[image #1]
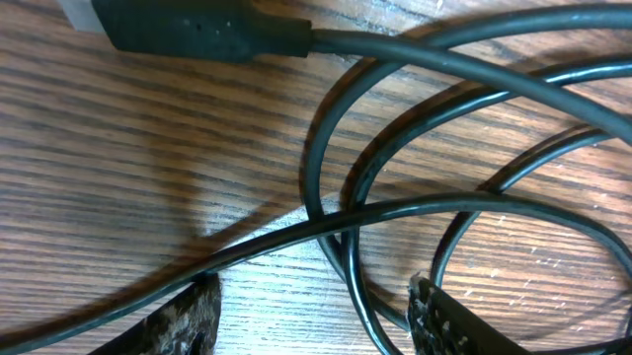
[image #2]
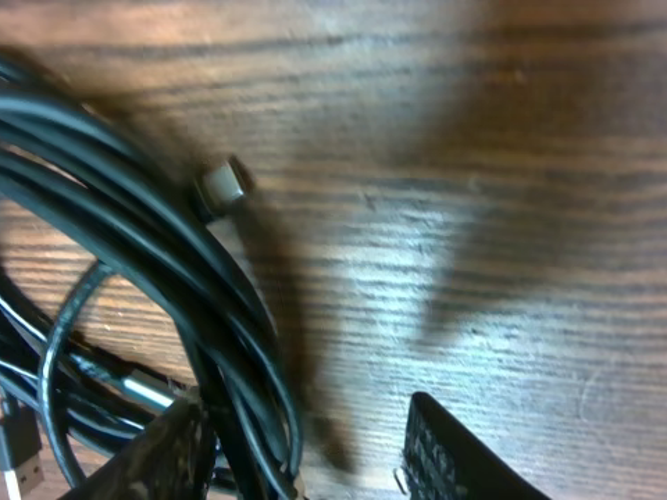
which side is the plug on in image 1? Left.
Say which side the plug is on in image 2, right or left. Left.
